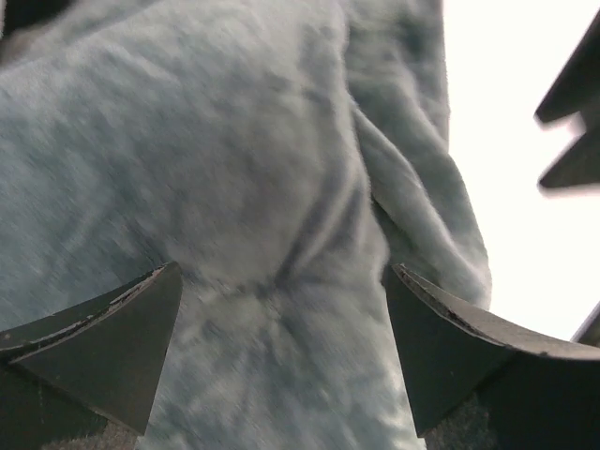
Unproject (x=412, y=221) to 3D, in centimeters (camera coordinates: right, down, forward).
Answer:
(6.8, -0.4, 21.9)

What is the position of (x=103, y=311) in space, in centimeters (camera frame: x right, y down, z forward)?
(-4.9, 2.1, 9.3)

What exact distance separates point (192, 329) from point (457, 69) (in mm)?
273

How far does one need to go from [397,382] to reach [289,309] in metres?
0.07

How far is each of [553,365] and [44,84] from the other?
198mm

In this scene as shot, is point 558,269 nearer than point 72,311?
No

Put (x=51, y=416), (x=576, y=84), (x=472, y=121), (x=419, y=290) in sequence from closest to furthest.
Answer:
(x=51, y=416) < (x=419, y=290) < (x=576, y=84) < (x=472, y=121)

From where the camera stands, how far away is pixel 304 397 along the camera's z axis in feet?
0.63

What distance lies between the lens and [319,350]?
192 millimetres

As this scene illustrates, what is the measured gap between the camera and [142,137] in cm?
16.1

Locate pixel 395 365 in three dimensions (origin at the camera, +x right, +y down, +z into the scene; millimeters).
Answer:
(53, 74, 200)

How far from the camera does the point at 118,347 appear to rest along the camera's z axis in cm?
9.7

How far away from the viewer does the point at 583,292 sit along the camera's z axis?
369 millimetres

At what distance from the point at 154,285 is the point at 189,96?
0.294ft

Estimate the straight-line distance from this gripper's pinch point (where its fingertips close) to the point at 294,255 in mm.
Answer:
47

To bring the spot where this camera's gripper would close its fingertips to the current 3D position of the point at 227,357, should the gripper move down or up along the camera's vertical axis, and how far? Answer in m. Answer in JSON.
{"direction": "down", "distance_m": 0.048}

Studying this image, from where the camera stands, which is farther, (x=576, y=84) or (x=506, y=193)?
(x=506, y=193)

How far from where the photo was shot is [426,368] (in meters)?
0.10

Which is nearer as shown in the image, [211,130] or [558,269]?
[211,130]

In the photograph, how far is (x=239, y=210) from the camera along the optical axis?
6.99 inches

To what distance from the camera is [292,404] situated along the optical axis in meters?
0.19

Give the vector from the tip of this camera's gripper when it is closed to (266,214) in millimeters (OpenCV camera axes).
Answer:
(-10, -25, 33)

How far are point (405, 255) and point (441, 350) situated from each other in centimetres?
13.7

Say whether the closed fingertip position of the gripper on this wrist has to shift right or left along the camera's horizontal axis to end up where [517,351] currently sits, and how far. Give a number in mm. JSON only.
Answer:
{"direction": "right", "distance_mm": 43}

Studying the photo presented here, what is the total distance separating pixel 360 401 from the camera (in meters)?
0.19

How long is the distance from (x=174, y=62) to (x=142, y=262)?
9.2 centimetres

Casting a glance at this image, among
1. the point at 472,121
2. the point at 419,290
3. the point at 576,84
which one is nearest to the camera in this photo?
the point at 419,290
